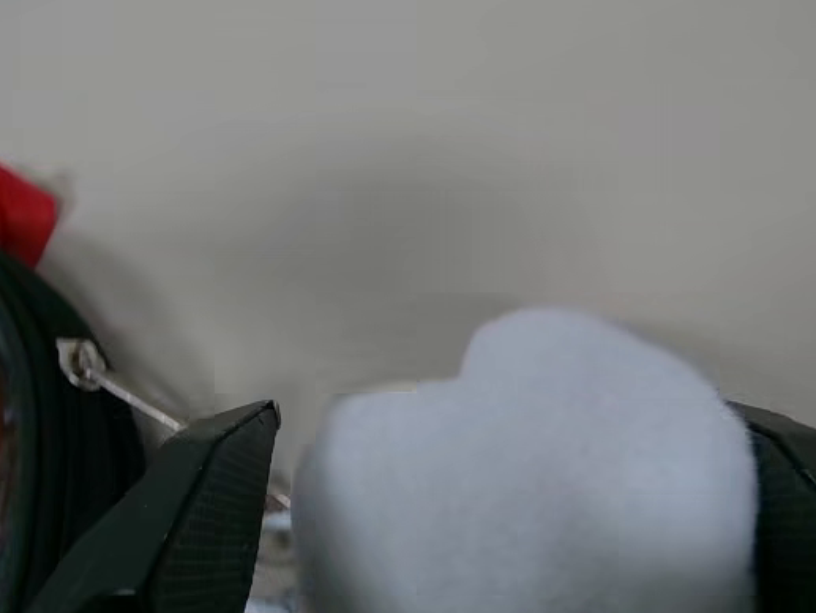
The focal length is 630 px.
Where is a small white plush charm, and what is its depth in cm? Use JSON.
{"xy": [520, 526], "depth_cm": 7.6}
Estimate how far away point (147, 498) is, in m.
0.068
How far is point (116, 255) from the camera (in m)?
0.152
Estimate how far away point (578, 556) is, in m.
0.074
